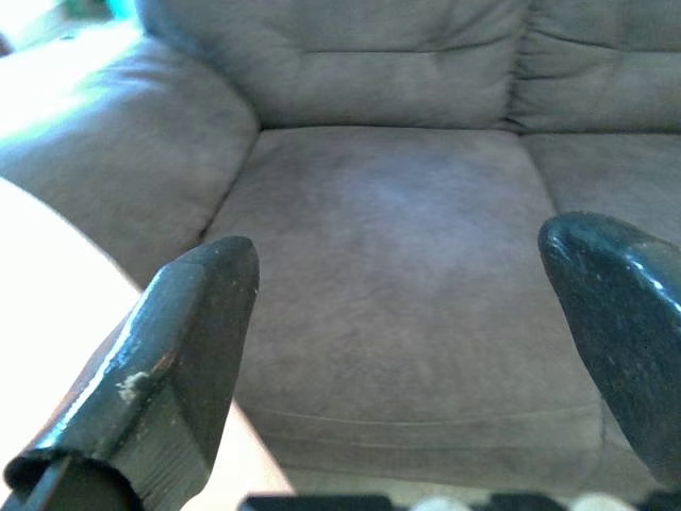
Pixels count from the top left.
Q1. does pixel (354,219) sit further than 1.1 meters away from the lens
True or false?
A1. false

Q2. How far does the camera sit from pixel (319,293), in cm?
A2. 48.2 centimeters

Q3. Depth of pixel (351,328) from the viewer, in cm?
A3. 45.9 centimeters

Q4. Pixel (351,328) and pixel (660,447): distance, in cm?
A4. 39.7 centimeters

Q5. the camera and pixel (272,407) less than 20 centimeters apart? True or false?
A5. false

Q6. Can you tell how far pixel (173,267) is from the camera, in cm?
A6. 7.7 centimeters

